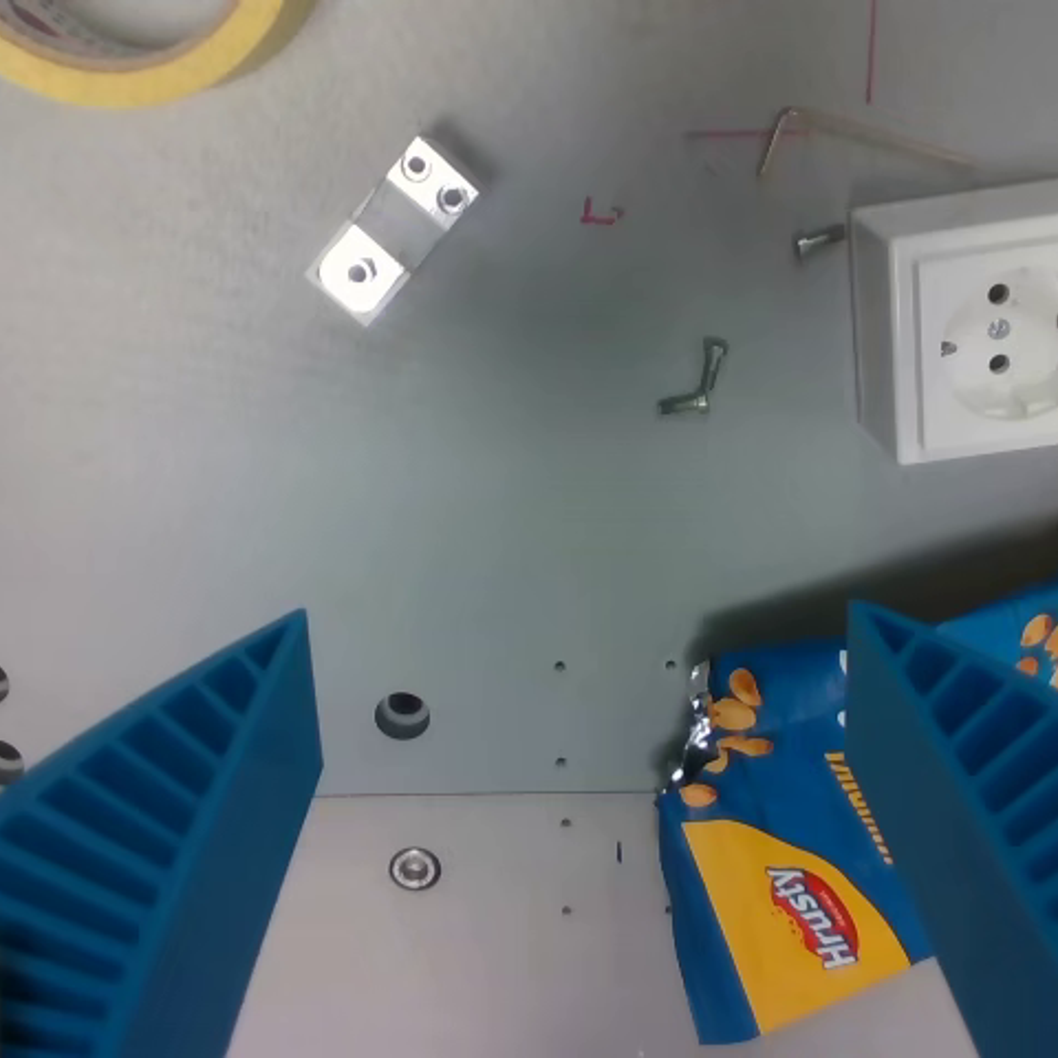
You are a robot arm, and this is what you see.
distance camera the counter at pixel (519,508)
Estimated at 41.1 centimeters.

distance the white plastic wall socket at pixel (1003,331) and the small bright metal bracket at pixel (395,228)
My estimate is 16.5 centimeters.

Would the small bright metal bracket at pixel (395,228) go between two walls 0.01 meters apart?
No

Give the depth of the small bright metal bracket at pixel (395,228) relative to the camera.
It's roughly 35.6 centimeters from the lens.

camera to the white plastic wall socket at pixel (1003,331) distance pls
Its depth is about 35.9 centimeters.

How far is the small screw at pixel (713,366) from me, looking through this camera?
39.1 centimeters, roughly.

